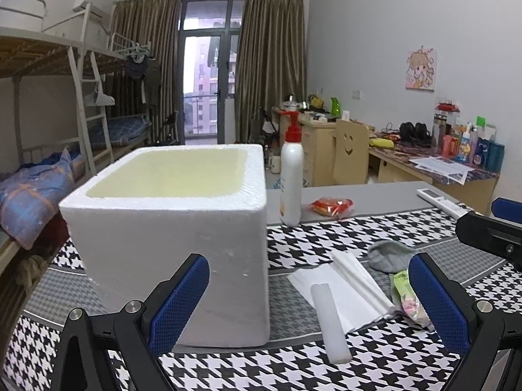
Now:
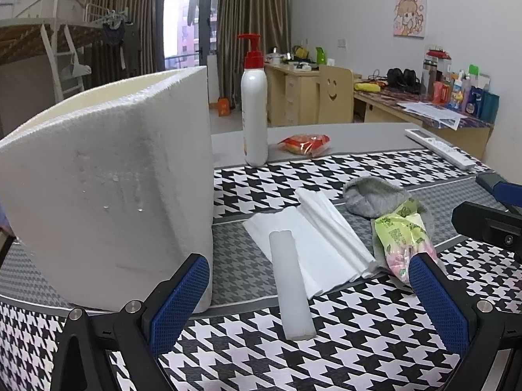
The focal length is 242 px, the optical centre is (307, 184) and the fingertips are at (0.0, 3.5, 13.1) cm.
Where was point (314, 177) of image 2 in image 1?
[341, 237]
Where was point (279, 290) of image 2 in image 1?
[322, 328]
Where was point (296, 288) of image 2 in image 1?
[335, 326]
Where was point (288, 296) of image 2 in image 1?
[329, 332]
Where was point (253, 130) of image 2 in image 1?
[291, 196]
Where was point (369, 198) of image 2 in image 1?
[388, 257]
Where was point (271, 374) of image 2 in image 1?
[319, 388]
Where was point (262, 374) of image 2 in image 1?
[312, 388]
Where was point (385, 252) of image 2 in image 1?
[401, 300]
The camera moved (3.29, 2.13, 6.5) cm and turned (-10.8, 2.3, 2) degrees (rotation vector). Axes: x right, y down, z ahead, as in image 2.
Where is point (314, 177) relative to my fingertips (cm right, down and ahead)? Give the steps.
In image 1: (341, 237)
Lens distortion: too large to triangulate
Estimated depth ≈ 33.9 cm
Right of the camera = (x − centre x) × depth / focal length = (314 − 307) × 33.9 / 242 = 1.0 cm
Down from the camera = (y − centre y) × depth / focal length = (177 − 184) × 33.9 / 242 = -1.0 cm
From the fingertips = (right, down, depth) − fingertips = (1.0, -1.0, 33.9) − (0.0, 3.5, 13.1) = (1.0, -4.5, 20.8) cm
Between the fingers? no
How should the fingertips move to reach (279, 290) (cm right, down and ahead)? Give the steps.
In image 1: (322, 328)
Lens distortion: too large to triangulate
Estimated depth ≈ 17.3 cm
Right of the camera ≈ -2.2 cm
Down from the camera ≈ 8.3 cm
From the fingertips = (right, down, depth) − fingertips = (-2.2, 8.3, 17.3) − (0.0, 3.5, 13.1) = (-2.2, 4.8, 4.2) cm
Between the fingers? no
